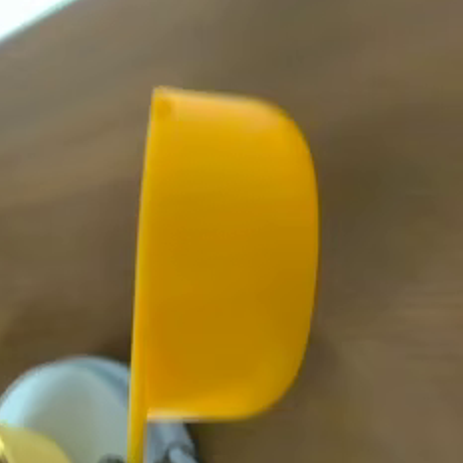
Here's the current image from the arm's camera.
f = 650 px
### What's the depth of the yellow scoop at pixel column 227, row 217 in this frame? Use cm.
About 10.2 cm

### What's the real length of the yellow scoop at pixel column 227, row 217, longest dimension? Use cm.
About 5.6 cm

